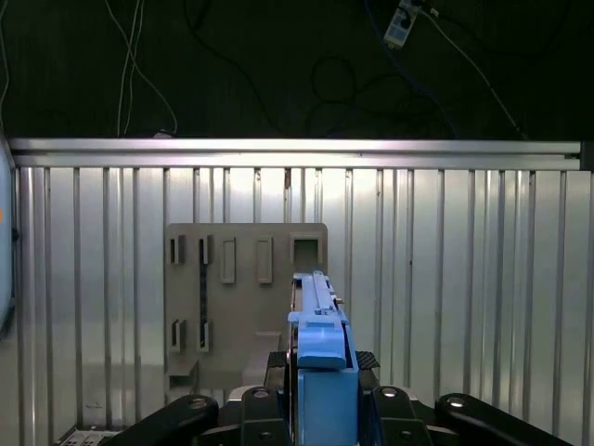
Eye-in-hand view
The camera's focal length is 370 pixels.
Query: Please give distance of the disk at (320, 345) from the grey slotted holder tray at (246, 280). Reply in plain English.
Result: Roughly 35.3 cm.
Query: Please give distance of the surface at (303, 350) from the surface at (347, 344). Reply in plain English.
Result: Roughly 2.6 cm.
Query: Please give distance of the surface at (300, 18) from the surface at (131, 118). Reply in plain English.
Result: Roughly 68.8 cm.
